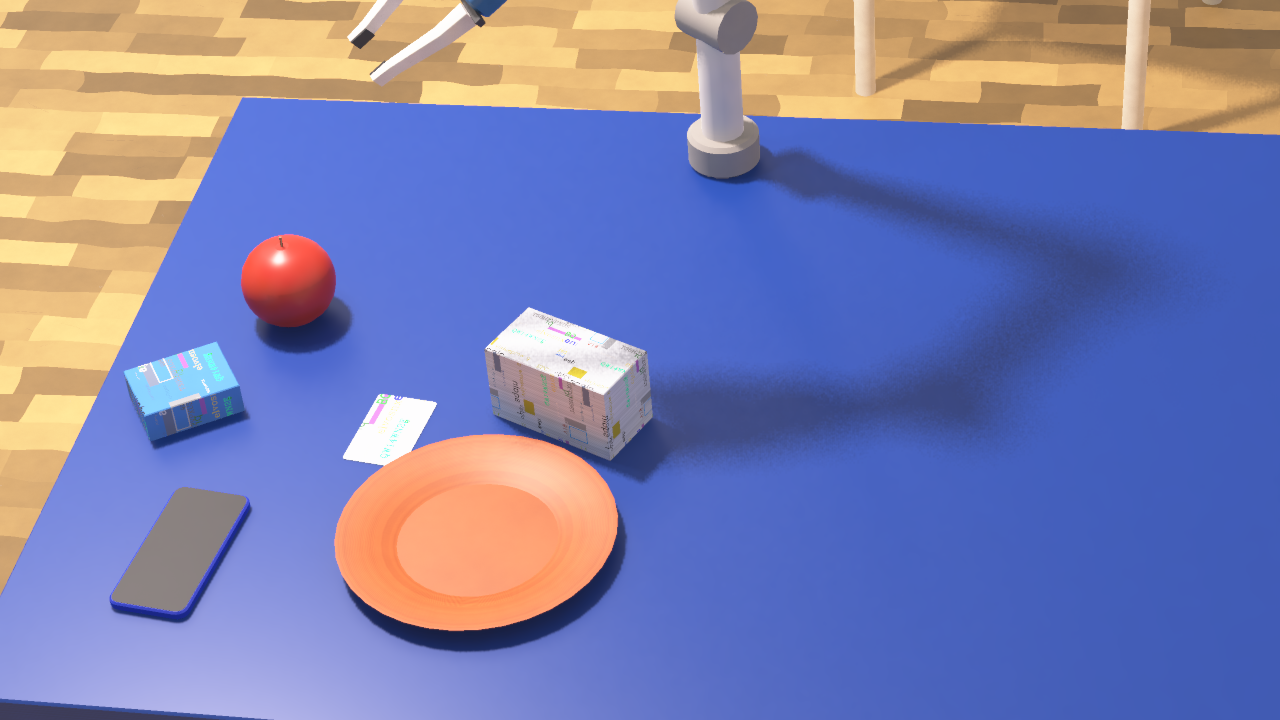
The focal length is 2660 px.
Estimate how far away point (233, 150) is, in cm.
260.3
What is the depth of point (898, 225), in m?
2.44
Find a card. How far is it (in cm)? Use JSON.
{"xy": [389, 429], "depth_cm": 226.4}
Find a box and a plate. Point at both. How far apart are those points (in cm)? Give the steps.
Box: pixel (569, 383), depth ≈ 218.5 cm
Plate: pixel (476, 532), depth ≈ 215.3 cm
Gap across the image ≈ 14.1 cm
Depth gap = 218.5 − 215.3 = 3.2 cm
Total distance = √(gap across the image² + depth gap²) = √(14.1² + 3.2²) = 14.5 cm
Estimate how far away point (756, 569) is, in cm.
210.4
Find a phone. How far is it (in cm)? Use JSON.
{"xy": [180, 553], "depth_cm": 215.2}
